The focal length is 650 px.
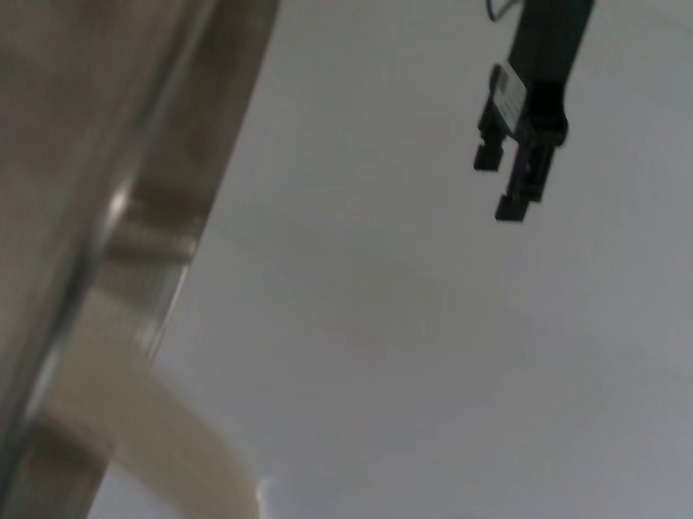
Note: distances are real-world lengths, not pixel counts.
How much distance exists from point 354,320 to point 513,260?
0.539ft

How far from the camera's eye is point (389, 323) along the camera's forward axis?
0.58m

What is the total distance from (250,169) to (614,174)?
35.8 centimetres

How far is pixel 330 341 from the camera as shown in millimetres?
570

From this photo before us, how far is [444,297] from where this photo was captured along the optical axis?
23.55 inches

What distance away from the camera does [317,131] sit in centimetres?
60.1

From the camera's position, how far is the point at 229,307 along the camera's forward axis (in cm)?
55.8

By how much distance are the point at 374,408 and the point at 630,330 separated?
0.26m

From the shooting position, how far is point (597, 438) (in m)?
0.61

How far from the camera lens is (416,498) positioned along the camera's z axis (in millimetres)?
562

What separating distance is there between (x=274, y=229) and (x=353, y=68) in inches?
6.83

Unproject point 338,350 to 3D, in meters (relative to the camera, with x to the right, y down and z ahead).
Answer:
(-0.013, 0.078, 0.570)

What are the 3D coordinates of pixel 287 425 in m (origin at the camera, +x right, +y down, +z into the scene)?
(-0.056, 0.138, 0.552)

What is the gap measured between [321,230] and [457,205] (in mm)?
132

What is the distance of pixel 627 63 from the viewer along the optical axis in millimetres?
679

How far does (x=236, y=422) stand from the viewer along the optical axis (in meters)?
0.54

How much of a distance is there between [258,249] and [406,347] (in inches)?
6.21

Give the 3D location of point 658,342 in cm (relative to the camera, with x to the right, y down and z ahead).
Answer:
(29.3, 7.8, 63.7)
